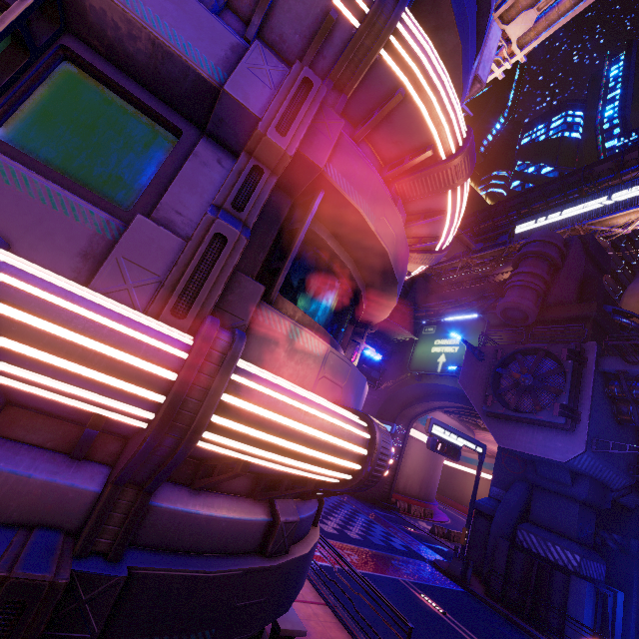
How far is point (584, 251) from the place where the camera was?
26.9 metres

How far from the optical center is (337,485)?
11.2ft

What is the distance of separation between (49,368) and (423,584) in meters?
18.7

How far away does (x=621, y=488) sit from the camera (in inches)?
676

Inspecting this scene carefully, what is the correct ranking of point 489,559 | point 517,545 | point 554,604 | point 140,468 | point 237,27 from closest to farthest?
1. point 140,468
2. point 237,27
3. point 554,604
4. point 517,545
5. point 489,559

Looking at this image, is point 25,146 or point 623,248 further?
point 623,248

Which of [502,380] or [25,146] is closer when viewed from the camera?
[25,146]

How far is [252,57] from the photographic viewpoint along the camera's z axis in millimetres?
3205

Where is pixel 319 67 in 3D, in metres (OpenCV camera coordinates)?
(-0.01, -3.23, 4.09)

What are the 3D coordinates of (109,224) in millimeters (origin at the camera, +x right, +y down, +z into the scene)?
(-1696, -769, 2578)

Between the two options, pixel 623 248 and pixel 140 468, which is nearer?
pixel 140 468

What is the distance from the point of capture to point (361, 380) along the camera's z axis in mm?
4625

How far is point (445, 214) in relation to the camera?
580 centimetres

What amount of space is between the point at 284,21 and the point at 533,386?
62.6 ft

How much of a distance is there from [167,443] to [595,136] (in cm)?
11211

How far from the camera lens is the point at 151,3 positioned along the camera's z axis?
2.90 metres

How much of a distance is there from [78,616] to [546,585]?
815 inches

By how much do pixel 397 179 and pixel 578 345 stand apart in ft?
53.9

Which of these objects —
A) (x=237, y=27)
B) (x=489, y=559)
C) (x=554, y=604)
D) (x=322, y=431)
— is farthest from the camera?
(x=489, y=559)

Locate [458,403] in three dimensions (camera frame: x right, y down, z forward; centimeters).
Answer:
(1294, 784, 2967)

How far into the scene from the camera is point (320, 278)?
15.4 feet

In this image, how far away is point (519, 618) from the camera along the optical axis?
48.2 feet

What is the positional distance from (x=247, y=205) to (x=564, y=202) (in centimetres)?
5689
